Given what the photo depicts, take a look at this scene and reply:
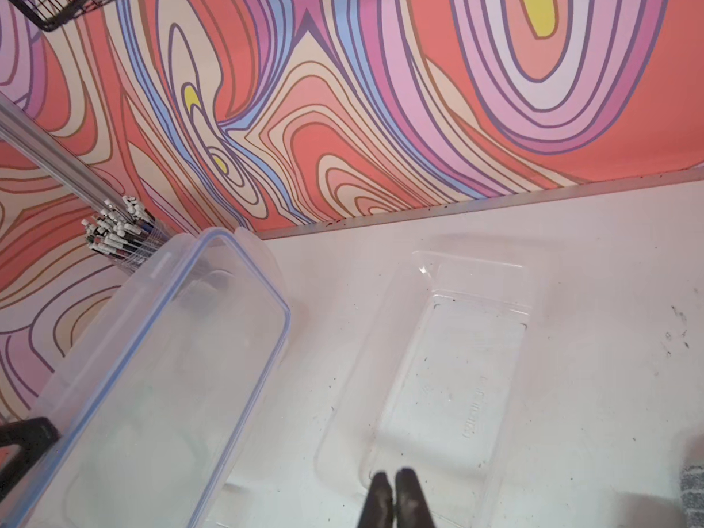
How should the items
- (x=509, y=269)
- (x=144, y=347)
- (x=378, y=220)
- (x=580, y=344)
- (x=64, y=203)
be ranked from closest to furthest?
(x=144, y=347)
(x=580, y=344)
(x=509, y=269)
(x=378, y=220)
(x=64, y=203)

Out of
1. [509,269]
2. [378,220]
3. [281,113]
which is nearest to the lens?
[509,269]

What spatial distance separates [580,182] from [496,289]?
0.627ft

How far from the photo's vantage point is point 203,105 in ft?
1.84

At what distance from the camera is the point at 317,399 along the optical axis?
470 mm

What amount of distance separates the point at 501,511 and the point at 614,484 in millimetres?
96

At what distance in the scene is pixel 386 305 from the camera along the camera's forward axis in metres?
0.50

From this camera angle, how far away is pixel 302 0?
1.379 ft

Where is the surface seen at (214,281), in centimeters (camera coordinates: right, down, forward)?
(-11.3, 1.4, 34.0)

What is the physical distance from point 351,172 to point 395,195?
0.07 meters

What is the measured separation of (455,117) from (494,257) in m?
0.17

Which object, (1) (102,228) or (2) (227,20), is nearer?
(2) (227,20)

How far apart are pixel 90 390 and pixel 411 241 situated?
15.28 inches

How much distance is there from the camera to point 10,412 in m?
0.62

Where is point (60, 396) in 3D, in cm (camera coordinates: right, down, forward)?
(-18.5, 8.0, 26.9)

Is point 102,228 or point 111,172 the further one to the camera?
point 111,172

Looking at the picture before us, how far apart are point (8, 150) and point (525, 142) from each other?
75.8 centimetres

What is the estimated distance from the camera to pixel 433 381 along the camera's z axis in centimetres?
41.4

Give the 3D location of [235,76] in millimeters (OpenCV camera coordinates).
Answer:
(-143, -221, 512)

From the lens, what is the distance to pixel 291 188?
0.64 m

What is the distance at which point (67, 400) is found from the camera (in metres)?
0.27

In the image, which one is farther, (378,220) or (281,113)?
(378,220)

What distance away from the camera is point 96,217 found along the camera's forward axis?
563 mm
